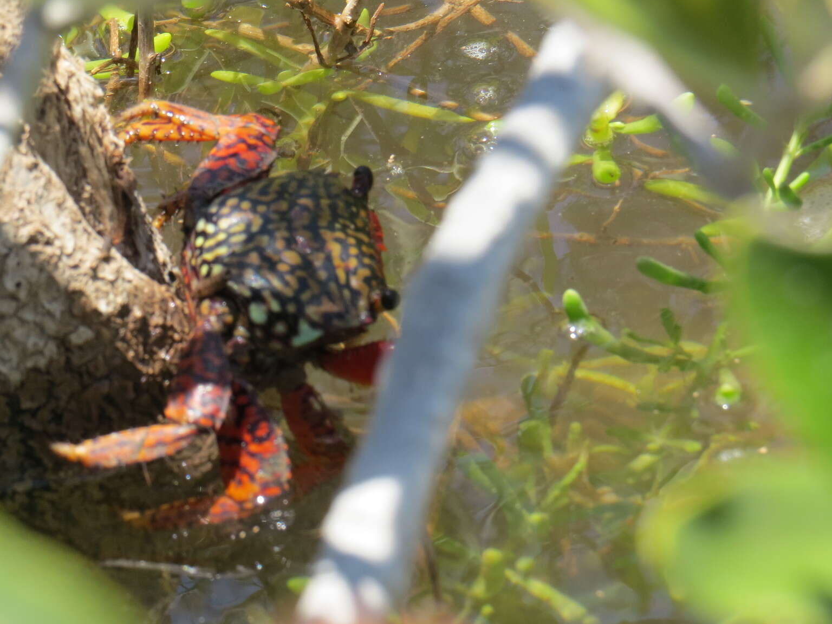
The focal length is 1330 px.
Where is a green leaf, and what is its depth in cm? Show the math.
Location: (404, 107)
Opposite edges: (333, 92), (472, 121)
Apparent size = √((472 - 333)² + (121 - 92)²) = 142 px
True size ≈ 3.2 cm
Distance = focal length · true size / apparent size = 1330 · 3.2 / 142 = 30.0 cm
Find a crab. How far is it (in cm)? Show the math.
Location: (258, 313)
Opposite edges: (231, 520), (278, 127)
Apparent size = √((278 - 231)² + (520 - 127)²) = 396 px
True size ≈ 8.1 cm
Distance = focal length · true size / apparent size = 1330 · 8.1 / 396 = 27.2 cm
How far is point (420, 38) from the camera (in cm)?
32.2
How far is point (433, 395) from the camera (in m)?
0.124
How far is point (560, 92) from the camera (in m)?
0.140
